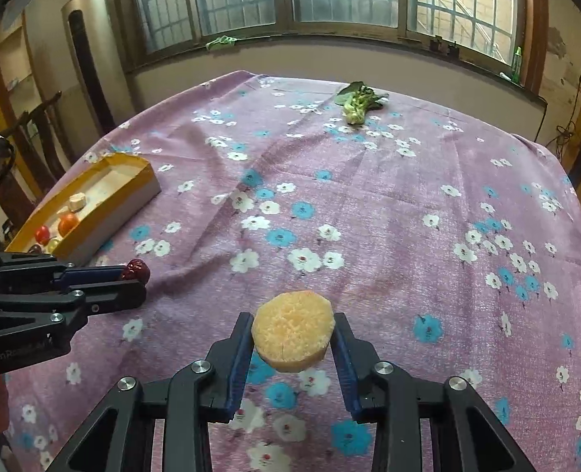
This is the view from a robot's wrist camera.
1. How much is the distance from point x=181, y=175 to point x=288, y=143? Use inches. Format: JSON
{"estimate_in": 5.8}
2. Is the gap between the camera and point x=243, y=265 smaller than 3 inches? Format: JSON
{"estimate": false}
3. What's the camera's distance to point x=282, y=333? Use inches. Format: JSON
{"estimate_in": 3.9}
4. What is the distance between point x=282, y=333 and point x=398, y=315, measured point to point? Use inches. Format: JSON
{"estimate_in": 4.2}
